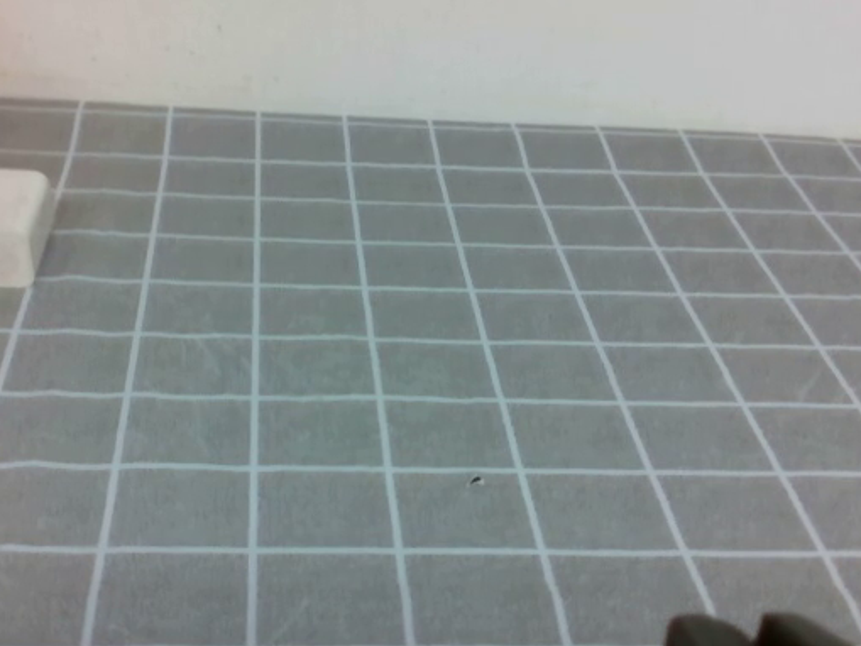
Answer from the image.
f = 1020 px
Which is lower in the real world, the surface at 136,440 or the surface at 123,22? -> The surface at 136,440
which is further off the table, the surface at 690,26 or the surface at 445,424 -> The surface at 690,26
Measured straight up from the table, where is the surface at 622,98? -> 0.016 m
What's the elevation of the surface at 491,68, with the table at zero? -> 0.028 m
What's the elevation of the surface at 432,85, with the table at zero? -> 0.017 m
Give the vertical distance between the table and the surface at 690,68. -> 0.034 m
